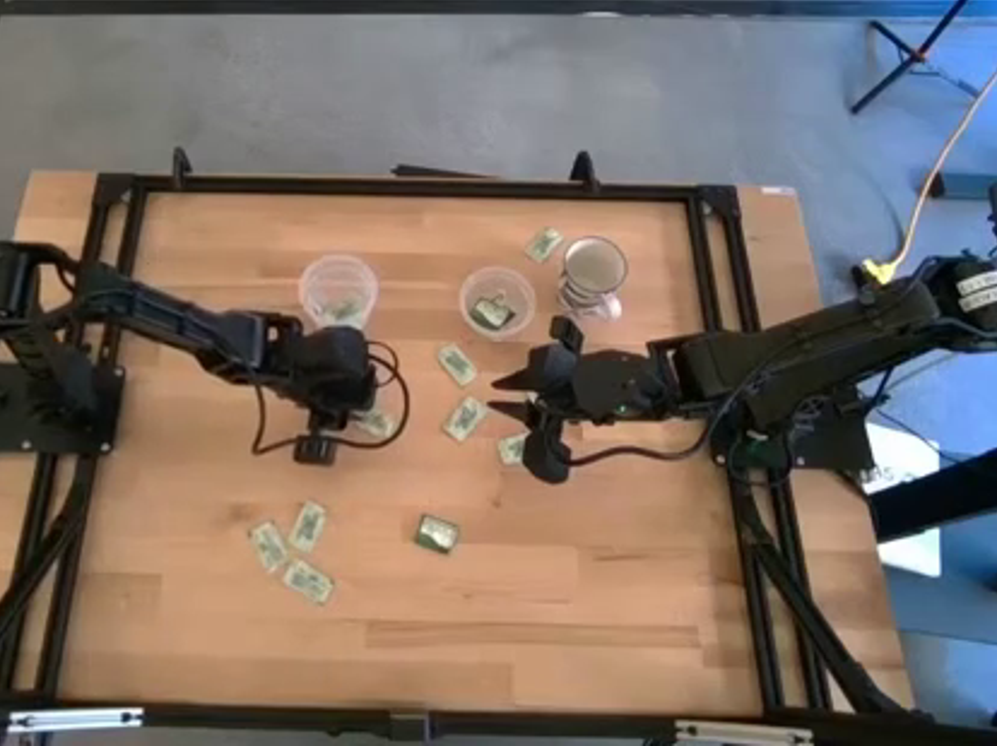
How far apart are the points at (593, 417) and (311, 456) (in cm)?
34.2
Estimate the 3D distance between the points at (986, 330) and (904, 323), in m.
0.081
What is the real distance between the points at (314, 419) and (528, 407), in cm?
27.9
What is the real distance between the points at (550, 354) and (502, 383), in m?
0.124
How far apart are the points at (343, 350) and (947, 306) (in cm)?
59.5
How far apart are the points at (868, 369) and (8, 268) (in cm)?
86.0
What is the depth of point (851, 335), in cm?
69.9
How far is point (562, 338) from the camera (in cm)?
86.8
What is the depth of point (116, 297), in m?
0.716
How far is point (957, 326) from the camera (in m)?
0.676
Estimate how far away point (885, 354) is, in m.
0.787
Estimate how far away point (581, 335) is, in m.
0.894
